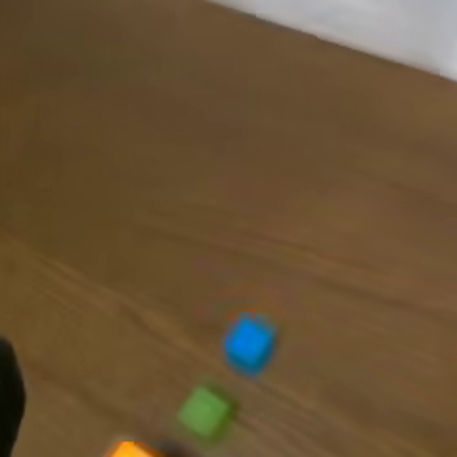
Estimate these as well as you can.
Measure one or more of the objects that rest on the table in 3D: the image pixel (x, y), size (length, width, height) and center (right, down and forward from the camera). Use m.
- green cube: [207, 412], [0.032, 0.028, 0.029], [-0.012, 0.127, 0.440] m
- blue cube: [251, 343], [0.035, 0.034, 0.019], [0.017, 0.086, 0.472] m

